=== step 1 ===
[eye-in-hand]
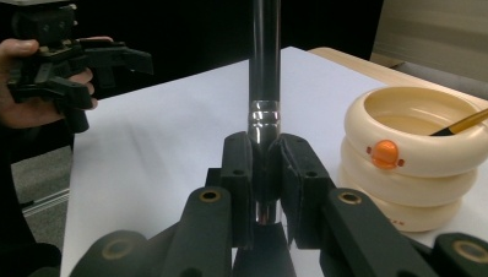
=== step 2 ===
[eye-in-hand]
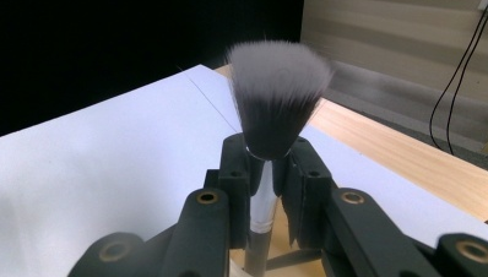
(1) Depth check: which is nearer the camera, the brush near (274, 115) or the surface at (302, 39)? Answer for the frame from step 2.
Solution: the brush near (274, 115)
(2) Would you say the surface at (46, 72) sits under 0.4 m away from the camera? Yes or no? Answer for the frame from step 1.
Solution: yes
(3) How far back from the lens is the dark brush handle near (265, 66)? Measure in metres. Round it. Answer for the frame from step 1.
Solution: 0.08 m
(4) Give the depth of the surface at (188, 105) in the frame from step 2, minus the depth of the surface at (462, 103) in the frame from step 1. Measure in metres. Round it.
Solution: 0.24 m
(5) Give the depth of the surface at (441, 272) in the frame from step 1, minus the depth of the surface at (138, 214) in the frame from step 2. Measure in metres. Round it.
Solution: -0.23 m
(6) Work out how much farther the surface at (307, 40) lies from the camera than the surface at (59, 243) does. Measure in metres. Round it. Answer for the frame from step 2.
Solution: 1.36 m
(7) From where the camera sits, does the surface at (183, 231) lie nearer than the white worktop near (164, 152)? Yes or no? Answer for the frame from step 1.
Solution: yes
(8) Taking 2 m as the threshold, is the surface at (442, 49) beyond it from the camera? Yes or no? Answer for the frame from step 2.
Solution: no
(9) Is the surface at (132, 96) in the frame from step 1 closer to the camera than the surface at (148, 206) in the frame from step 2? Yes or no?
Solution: no
